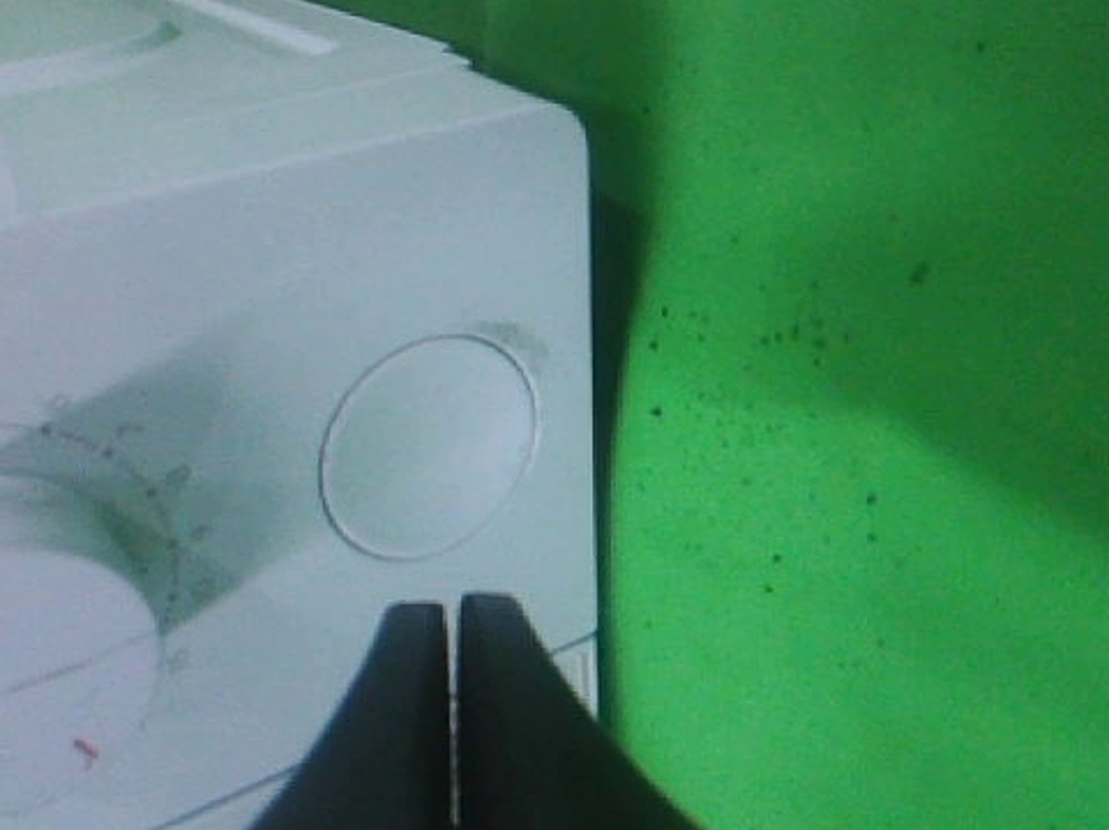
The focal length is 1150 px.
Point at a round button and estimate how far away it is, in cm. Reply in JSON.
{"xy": [432, 436], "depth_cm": 16.1}
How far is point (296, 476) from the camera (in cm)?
15.4
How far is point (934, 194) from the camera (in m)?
0.128
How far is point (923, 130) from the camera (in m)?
0.128
